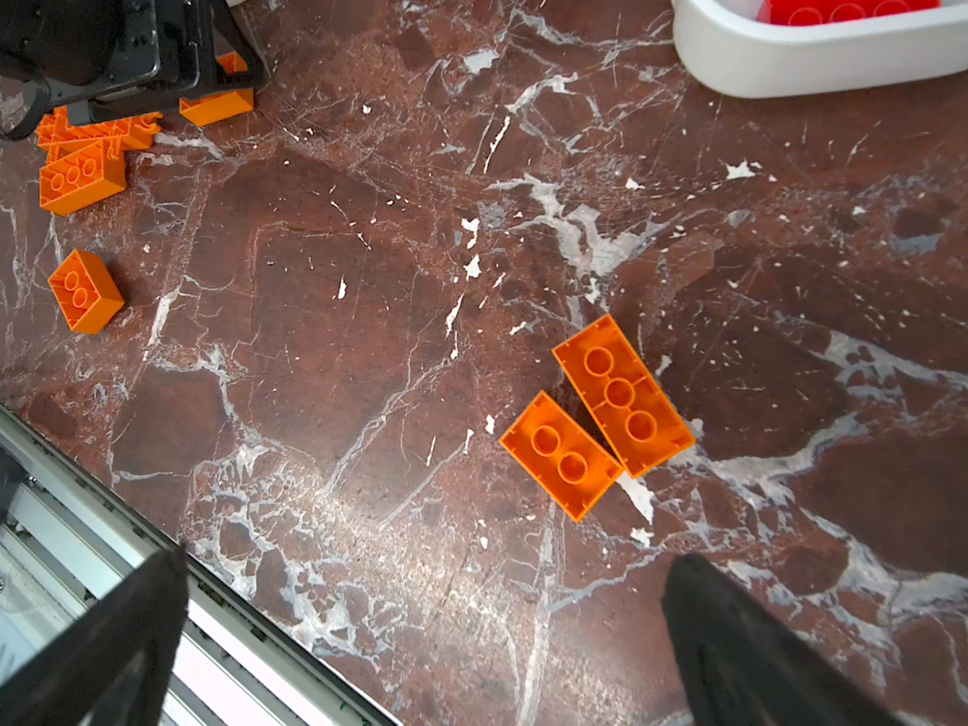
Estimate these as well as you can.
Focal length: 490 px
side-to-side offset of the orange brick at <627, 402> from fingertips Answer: right: 9.8 cm
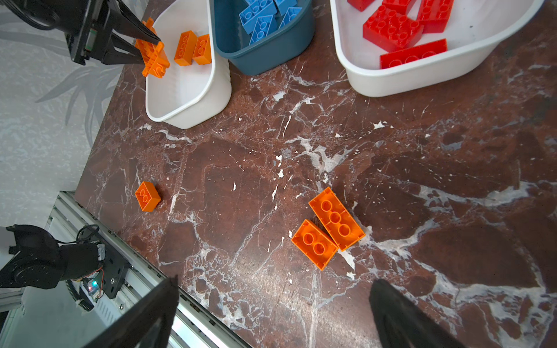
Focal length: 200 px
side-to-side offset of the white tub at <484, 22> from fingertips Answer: right: 23.9 cm
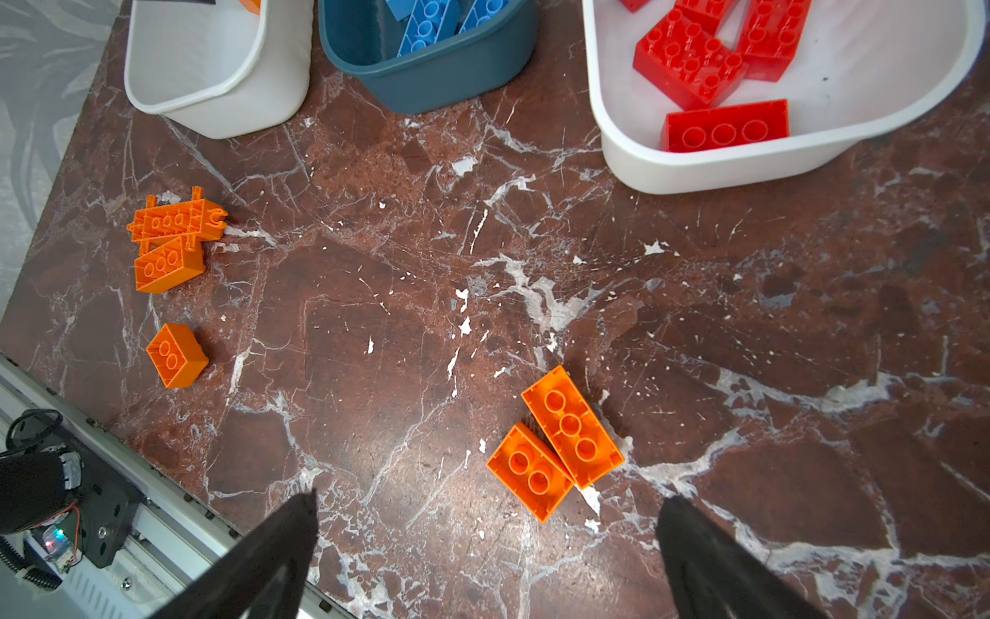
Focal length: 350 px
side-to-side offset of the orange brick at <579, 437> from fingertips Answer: right: 6.3 cm
